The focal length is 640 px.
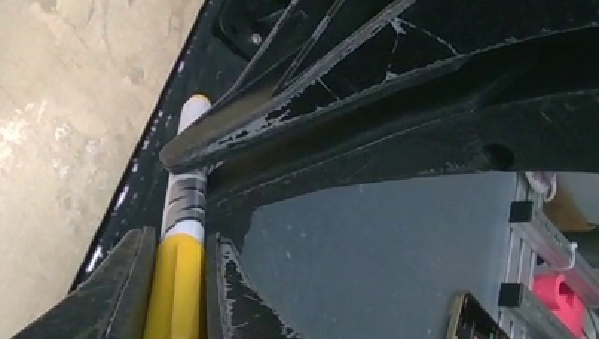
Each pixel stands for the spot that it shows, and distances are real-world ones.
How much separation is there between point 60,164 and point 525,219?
62.3cm

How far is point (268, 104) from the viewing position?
153 millimetres

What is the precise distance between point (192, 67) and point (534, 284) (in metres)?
0.59

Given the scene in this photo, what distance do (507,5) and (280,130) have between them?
5.8cm

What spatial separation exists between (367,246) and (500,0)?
50.5 centimetres

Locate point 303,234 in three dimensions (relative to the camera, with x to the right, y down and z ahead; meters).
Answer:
(0.002, 0.054, 0.548)

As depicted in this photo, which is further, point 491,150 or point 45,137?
point 45,137

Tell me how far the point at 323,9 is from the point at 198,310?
0.10 meters

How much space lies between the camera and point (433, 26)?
5.12 inches

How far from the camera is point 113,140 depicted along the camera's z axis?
1.390 feet

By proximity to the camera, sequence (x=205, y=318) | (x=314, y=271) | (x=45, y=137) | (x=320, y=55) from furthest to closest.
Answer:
(x=314, y=271), (x=45, y=137), (x=320, y=55), (x=205, y=318)

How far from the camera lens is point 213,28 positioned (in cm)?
49.8

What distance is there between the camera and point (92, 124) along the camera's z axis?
41.3cm

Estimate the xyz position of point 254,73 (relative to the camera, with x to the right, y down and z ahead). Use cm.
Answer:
(-1.3, -2.7, 17.6)

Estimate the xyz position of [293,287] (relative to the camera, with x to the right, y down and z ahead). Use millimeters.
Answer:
(-7, 96, 530)

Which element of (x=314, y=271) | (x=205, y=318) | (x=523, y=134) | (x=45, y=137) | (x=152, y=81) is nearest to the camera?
(x=205, y=318)

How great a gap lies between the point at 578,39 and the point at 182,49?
38.4 centimetres

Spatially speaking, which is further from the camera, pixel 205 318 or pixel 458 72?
pixel 458 72

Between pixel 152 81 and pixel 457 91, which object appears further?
pixel 152 81

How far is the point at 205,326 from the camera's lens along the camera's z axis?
4.41 inches

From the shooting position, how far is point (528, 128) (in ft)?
0.44

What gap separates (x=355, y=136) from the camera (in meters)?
0.15

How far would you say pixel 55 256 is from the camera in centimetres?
38.1
